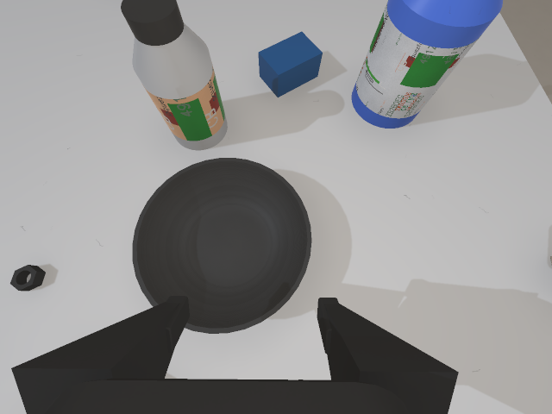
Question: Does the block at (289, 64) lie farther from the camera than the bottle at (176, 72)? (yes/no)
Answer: yes

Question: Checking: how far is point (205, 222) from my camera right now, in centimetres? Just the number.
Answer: 20.5

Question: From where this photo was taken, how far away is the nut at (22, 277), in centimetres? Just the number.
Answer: 18.9

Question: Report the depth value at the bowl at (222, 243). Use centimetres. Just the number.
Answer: 19.9

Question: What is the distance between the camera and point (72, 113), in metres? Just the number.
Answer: 0.243

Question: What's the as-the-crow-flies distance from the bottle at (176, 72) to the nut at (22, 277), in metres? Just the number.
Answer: 0.190

